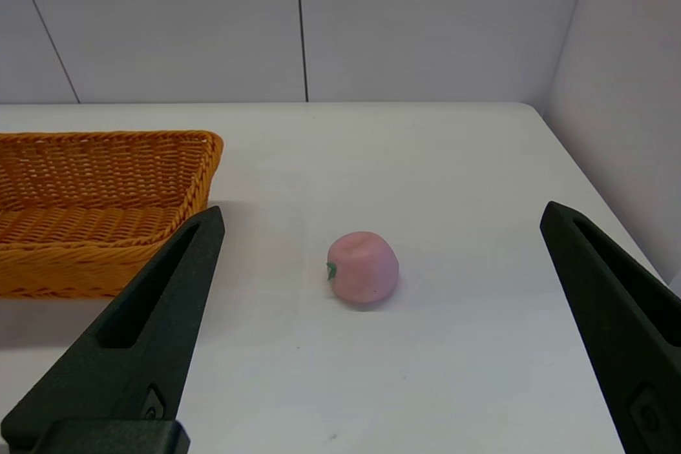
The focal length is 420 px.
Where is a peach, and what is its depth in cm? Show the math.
Location: (362, 267)
Opposite edges: (363, 231), (363, 307)
Apparent size = 307 − 231 = 76 px
Actual size ≈ 6.2 cm
Depth = focal length × actual size / apparent size = 420 × 6.2 / 76 = 34.3 cm
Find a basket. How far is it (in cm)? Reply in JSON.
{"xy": [57, 138], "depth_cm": 42.3}
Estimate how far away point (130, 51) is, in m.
0.64
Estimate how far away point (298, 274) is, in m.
0.38
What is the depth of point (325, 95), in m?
0.68
